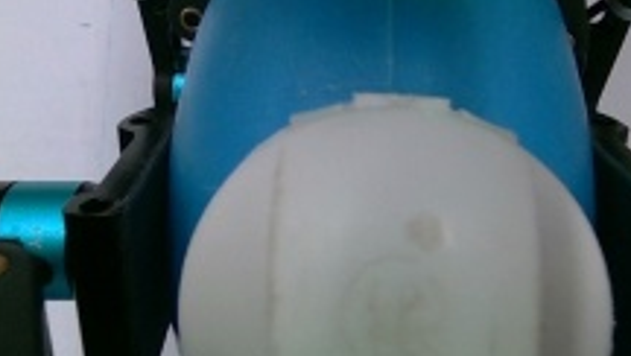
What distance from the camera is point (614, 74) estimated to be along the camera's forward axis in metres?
0.282

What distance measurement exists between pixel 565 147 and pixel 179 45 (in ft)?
0.255

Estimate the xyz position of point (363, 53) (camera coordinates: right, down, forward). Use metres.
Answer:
(0.005, -0.013, 0.068)

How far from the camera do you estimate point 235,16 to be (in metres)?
0.075

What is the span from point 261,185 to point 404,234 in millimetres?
14

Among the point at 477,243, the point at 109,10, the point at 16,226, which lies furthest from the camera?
the point at 109,10

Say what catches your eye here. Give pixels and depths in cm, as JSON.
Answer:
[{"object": "white cap", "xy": [392, 310], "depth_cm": 5.2}]

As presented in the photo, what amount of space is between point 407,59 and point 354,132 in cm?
1.3

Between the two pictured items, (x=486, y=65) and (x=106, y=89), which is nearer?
(x=486, y=65)

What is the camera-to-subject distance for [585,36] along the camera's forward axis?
115 mm

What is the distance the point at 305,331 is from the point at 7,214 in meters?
0.047

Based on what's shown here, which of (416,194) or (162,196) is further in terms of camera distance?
(162,196)

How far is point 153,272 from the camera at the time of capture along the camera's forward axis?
8.3cm

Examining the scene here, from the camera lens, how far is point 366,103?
6.5 centimetres

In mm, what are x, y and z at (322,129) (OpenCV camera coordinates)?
(1, -5, 61)

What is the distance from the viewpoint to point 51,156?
1.003ft

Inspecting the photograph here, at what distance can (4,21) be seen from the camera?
30.5 cm

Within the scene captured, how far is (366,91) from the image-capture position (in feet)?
0.218
